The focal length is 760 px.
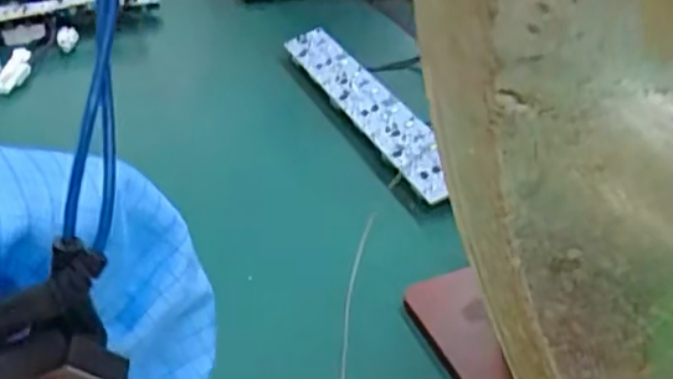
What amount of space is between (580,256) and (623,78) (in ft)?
0.108

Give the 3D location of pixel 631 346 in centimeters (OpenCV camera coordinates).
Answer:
(5.1, 2.7, 12.9)

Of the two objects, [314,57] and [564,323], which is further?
[314,57]

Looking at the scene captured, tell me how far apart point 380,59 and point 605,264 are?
1.060ft

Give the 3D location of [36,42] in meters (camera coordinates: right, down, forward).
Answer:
(-0.188, -0.092, 0.482)

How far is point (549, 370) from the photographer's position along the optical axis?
13.4 cm

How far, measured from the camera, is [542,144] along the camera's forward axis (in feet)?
0.363

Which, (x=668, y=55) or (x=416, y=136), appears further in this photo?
(x=416, y=136)

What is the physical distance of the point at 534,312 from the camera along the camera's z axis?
5.11 inches

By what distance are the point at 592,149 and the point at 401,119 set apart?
236 mm

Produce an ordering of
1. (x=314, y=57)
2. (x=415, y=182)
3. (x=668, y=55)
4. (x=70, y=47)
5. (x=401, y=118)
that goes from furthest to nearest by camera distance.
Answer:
(x=70, y=47), (x=314, y=57), (x=401, y=118), (x=415, y=182), (x=668, y=55)

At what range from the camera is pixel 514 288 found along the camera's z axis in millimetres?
129

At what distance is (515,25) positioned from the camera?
0.096 m

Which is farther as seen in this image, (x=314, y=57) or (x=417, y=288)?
(x=314, y=57)

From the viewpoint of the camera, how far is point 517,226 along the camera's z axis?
12.1 cm

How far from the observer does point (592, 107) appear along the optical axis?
10.7cm

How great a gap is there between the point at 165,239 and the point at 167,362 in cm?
3.1

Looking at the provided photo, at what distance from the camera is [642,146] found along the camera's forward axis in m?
0.112

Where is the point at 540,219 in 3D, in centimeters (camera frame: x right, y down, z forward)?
(3.2, 0.5, 12.0)

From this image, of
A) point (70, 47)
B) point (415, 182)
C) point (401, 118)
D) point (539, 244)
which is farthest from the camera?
point (70, 47)

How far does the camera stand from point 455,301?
24.7cm

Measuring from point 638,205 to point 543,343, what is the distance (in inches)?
1.19
